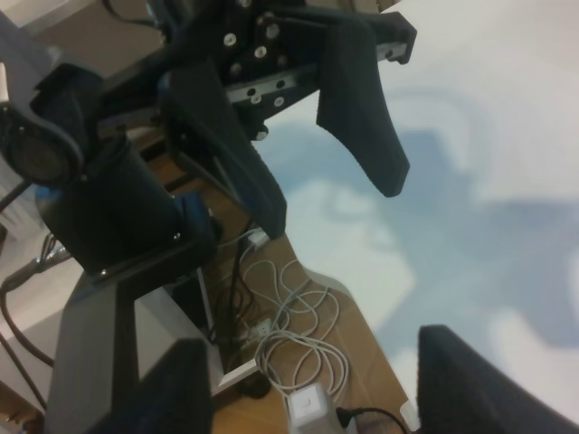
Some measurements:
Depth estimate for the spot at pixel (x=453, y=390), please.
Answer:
Approximately 9.5 cm.
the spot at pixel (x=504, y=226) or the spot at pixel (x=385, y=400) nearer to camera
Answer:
The spot at pixel (x=504, y=226).
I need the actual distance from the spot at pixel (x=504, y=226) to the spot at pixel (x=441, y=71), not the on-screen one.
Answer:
Approximately 22.1 cm.
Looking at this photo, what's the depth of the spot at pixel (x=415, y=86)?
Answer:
Approximately 54.1 cm.
